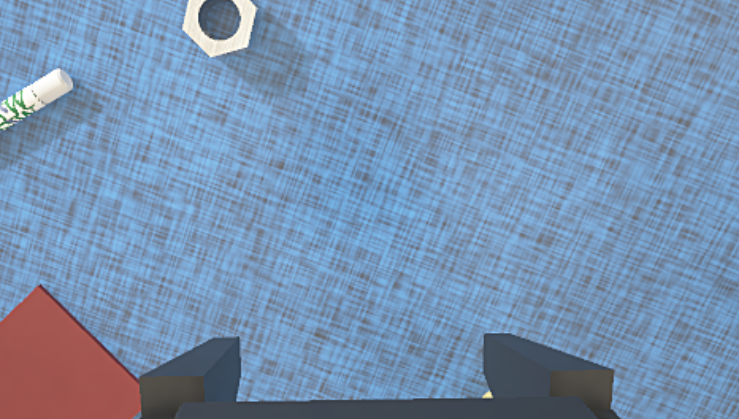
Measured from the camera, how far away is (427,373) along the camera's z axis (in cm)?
26.9

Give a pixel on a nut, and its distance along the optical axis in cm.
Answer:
[200,15], 22.8 cm

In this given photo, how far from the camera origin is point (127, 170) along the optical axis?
0.248 metres

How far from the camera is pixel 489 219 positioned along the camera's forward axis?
256mm

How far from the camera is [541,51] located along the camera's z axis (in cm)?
24.4

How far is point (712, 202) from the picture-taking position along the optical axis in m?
0.258

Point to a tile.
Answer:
(43, 389)

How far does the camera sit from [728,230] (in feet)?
0.854

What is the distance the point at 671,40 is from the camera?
24.5 cm

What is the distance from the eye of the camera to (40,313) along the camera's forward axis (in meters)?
0.256
